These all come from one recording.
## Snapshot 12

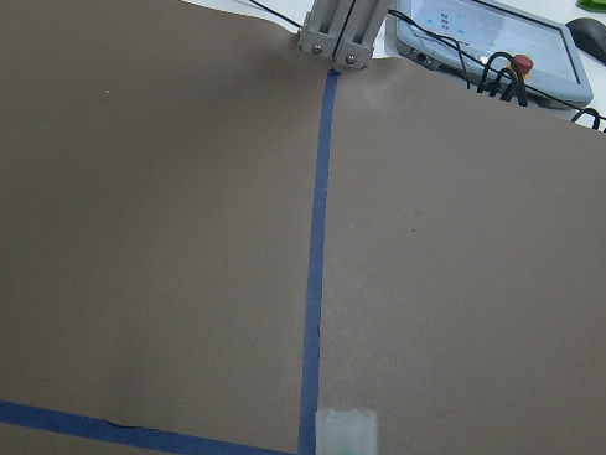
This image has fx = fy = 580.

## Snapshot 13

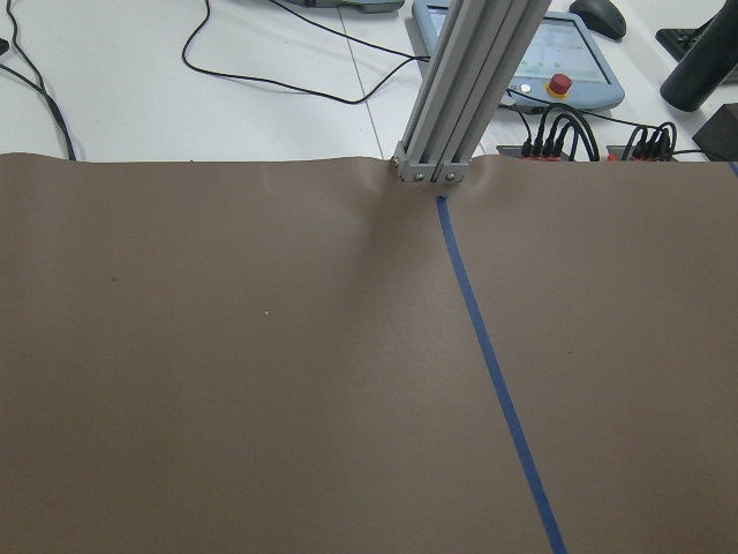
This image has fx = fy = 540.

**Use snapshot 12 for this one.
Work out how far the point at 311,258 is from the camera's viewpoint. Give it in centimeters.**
38.7 cm

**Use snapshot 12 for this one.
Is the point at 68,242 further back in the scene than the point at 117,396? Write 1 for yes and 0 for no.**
1

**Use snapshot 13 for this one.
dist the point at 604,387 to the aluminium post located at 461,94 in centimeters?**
26.4 cm

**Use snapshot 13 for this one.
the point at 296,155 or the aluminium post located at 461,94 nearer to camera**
the aluminium post located at 461,94

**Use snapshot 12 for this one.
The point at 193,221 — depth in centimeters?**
37.9 cm

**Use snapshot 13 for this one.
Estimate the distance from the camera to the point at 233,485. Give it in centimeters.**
33.9 cm

